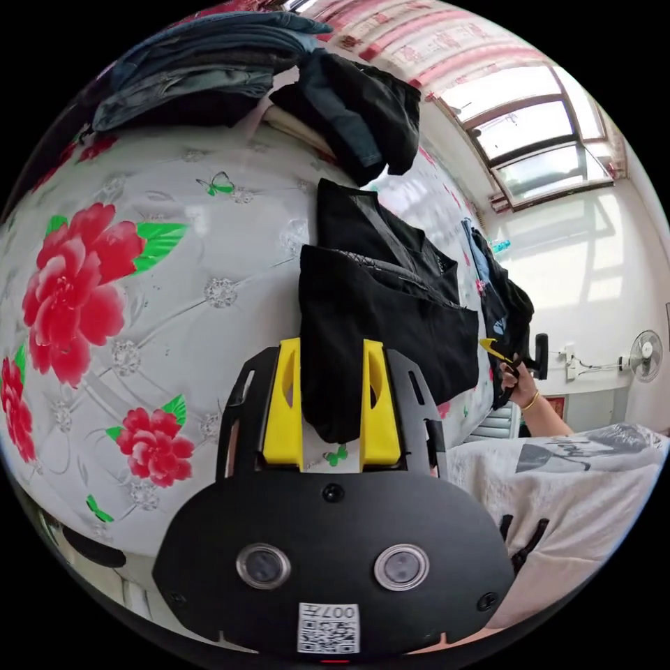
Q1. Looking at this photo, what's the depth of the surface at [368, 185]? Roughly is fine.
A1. approximately 0.36 metres

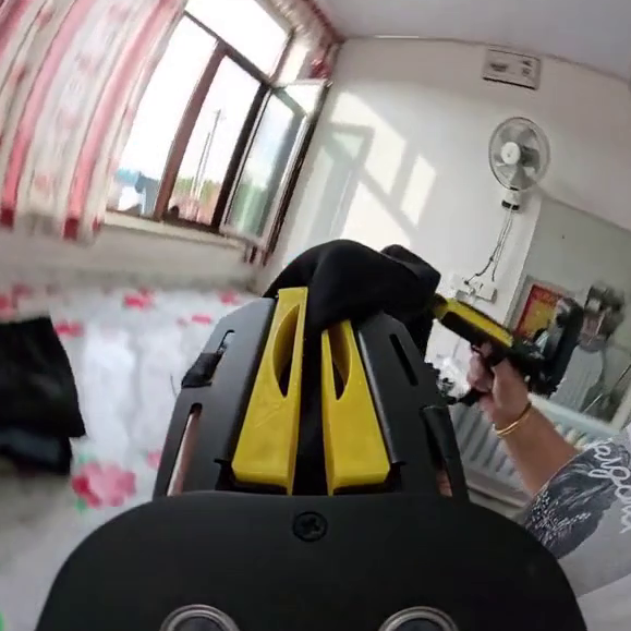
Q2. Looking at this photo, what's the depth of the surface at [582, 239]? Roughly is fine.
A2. approximately 1.59 metres

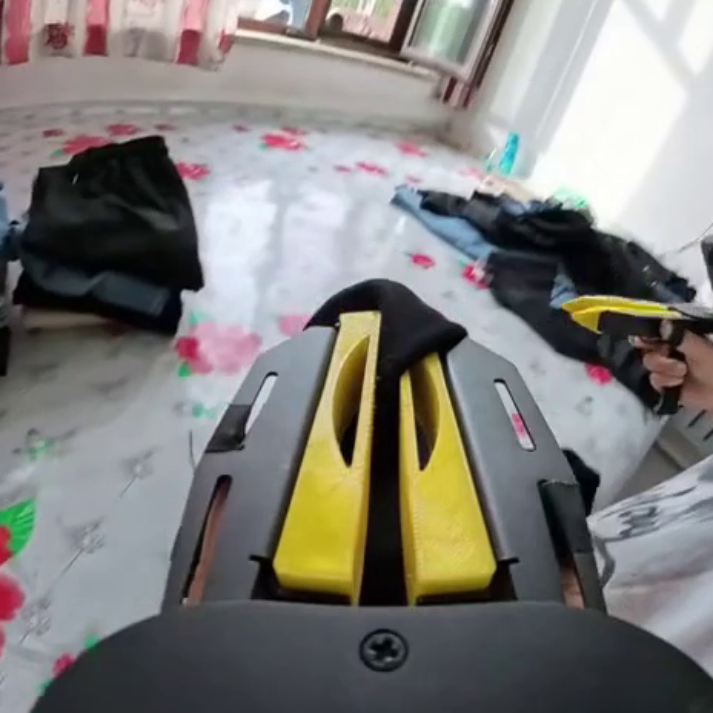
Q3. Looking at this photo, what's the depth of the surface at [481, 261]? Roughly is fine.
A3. approximately 1.16 metres

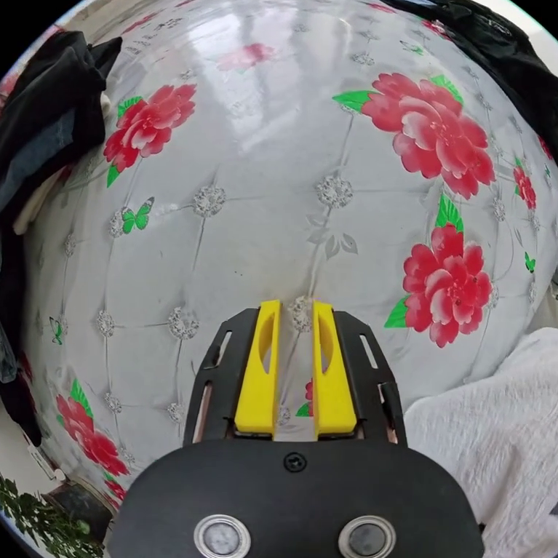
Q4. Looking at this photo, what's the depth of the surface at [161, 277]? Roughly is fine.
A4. approximately 0.17 metres

